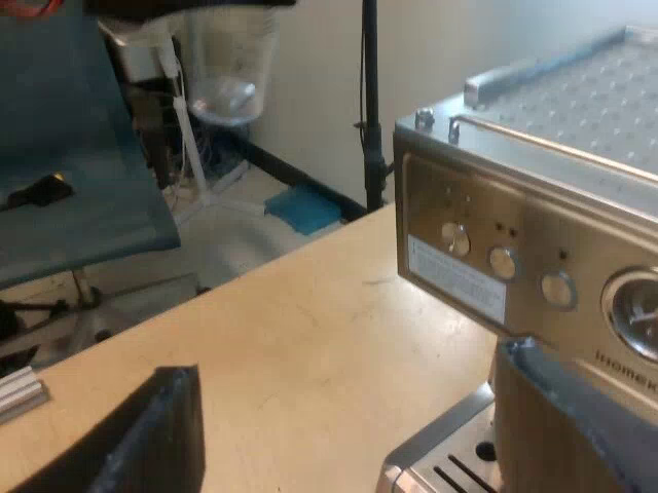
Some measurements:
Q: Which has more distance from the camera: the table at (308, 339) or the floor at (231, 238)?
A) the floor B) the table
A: A) the floor
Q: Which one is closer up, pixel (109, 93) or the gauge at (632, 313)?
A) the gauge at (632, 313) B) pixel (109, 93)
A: A) the gauge at (632, 313)
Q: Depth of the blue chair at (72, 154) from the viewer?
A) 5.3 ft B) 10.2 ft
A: A) 5.3 ft
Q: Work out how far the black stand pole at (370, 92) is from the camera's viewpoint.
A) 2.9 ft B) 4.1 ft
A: B) 4.1 ft
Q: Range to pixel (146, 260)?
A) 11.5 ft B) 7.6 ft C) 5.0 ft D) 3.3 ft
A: B) 7.6 ft
